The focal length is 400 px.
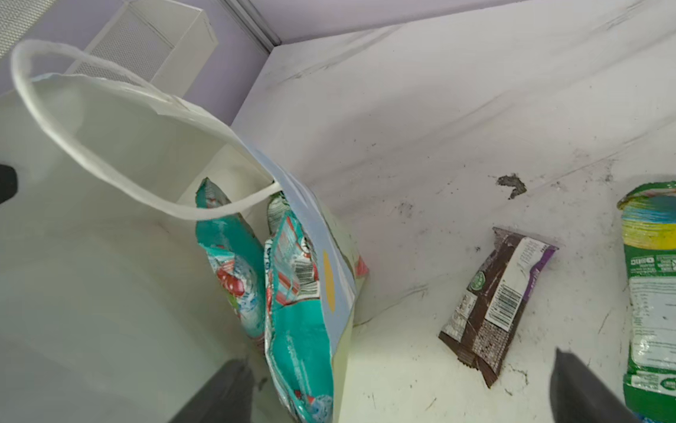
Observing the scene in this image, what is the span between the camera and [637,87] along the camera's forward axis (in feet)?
1.163

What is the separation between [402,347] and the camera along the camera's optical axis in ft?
1.287

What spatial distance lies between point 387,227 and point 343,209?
0.072m

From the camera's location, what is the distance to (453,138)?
0.459 metres

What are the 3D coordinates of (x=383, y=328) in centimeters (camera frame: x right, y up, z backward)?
(4.9, -10.5, -41.2)

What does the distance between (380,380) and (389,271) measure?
96 mm

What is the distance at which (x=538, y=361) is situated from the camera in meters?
0.321

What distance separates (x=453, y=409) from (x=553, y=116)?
28.7cm

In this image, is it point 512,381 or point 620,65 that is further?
point 620,65

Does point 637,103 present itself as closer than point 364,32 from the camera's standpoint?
Yes

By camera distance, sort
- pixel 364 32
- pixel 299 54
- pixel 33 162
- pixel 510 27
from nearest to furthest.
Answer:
1. pixel 33 162
2. pixel 510 27
3. pixel 364 32
4. pixel 299 54

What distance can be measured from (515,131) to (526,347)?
211 millimetres

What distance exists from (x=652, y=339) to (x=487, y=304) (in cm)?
11.9

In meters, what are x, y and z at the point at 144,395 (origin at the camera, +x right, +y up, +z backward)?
(-0.106, -0.094, -0.262)

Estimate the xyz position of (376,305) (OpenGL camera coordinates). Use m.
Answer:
(0.043, -0.088, -0.427)

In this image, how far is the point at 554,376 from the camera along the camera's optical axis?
0.302ft

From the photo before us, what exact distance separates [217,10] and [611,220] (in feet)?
2.389

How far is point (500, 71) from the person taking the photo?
45.9 cm

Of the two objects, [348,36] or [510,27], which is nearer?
[510,27]

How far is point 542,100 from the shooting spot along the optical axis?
411mm

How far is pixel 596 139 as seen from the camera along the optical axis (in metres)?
0.361

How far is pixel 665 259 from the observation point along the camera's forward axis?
266 millimetres

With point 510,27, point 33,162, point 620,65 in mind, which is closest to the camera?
point 33,162
